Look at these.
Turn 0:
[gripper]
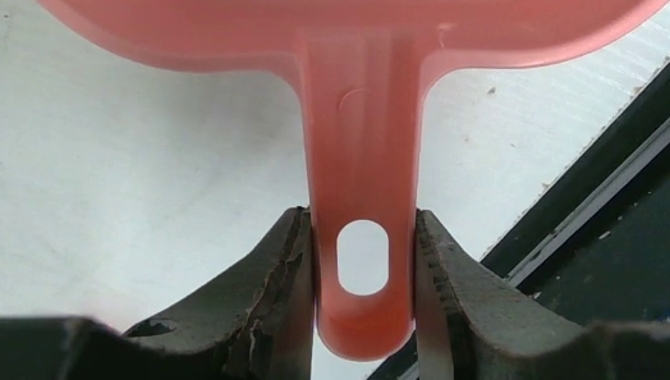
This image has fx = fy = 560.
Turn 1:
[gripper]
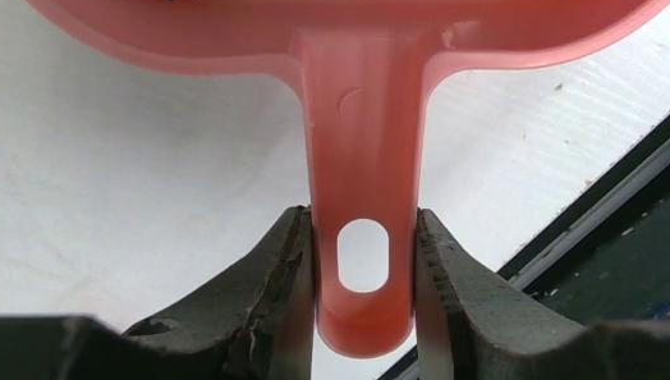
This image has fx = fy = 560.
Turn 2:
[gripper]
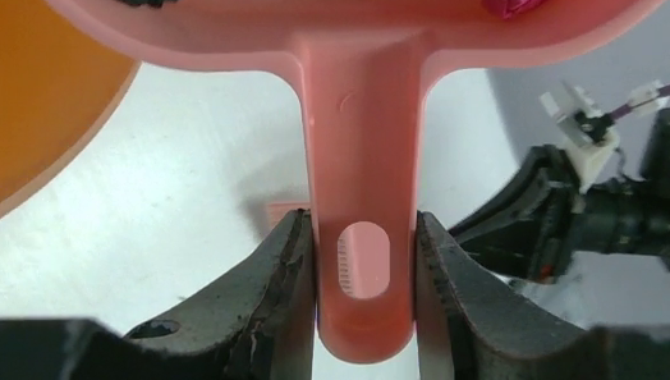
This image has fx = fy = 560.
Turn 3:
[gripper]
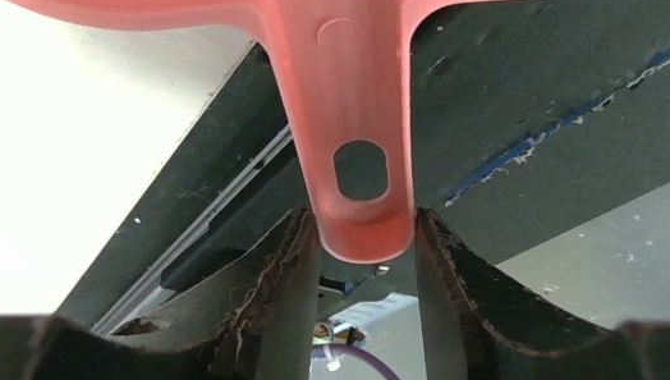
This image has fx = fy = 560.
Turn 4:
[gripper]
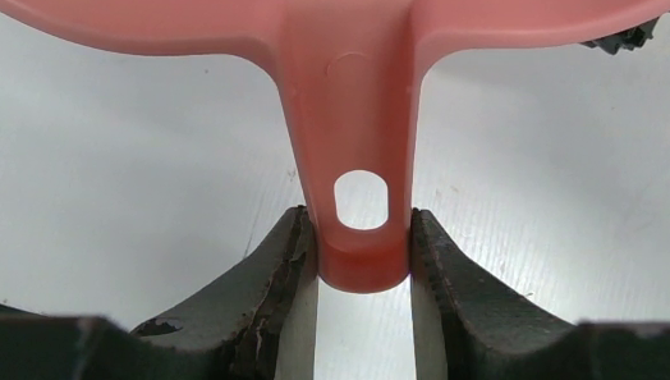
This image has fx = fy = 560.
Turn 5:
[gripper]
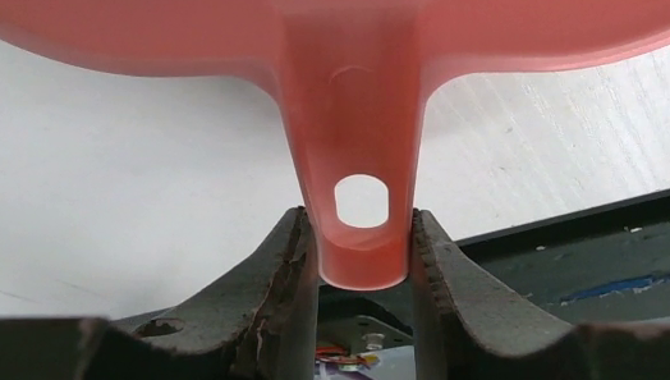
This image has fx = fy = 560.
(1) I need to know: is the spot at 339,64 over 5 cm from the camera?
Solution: Yes.
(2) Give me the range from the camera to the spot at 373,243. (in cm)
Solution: ~12.8 cm.
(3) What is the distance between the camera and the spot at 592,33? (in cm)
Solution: ~8.9 cm.
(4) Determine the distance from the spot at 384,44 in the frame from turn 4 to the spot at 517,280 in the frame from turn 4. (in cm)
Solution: ~28.9 cm.
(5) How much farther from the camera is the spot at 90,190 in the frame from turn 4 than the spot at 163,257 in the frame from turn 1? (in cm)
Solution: 14.1 cm.
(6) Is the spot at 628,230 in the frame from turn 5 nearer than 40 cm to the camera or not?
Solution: Yes.
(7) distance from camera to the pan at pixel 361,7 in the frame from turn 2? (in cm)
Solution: ~12.4 cm.
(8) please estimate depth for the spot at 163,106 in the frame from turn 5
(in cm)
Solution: ~15.7 cm.
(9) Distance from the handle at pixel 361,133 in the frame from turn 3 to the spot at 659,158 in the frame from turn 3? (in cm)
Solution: ~13.0 cm.
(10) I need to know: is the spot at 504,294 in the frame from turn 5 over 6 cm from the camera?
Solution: Yes.
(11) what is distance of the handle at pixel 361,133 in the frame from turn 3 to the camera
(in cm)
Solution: ~12.7 cm.
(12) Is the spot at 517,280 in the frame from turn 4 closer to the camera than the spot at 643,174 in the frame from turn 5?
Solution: No.
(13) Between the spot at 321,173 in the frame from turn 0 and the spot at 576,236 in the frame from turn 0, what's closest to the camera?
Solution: The spot at 321,173 in the frame from turn 0.
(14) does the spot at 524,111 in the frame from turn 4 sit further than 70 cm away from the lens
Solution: No.
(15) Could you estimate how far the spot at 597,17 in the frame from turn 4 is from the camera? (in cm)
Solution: ~9.0 cm.
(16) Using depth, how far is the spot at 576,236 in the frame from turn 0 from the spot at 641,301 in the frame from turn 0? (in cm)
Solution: ~5.5 cm.
